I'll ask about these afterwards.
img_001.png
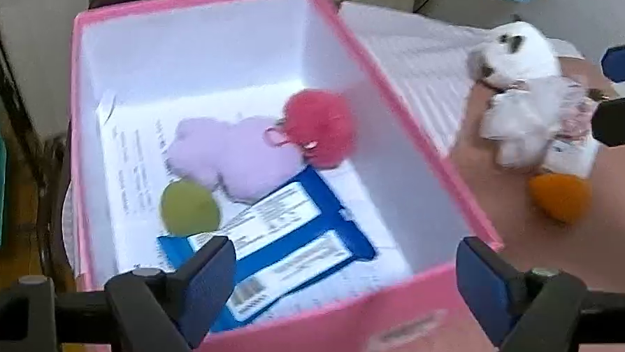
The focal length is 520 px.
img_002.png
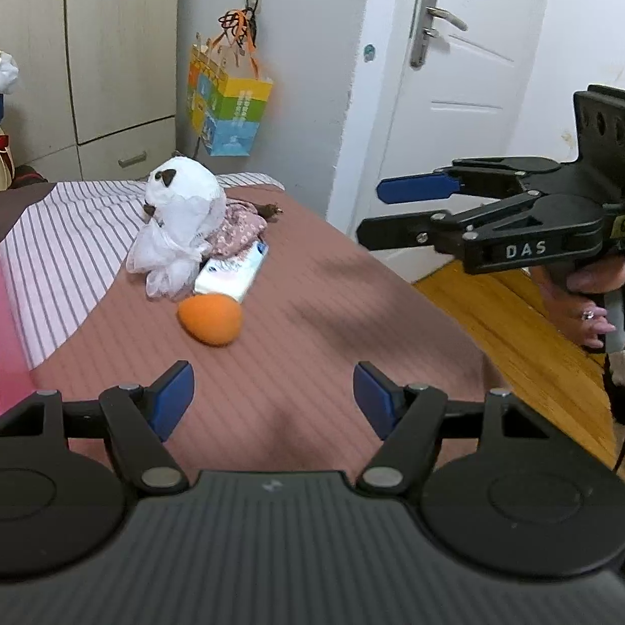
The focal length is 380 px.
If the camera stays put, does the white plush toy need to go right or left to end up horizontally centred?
Right
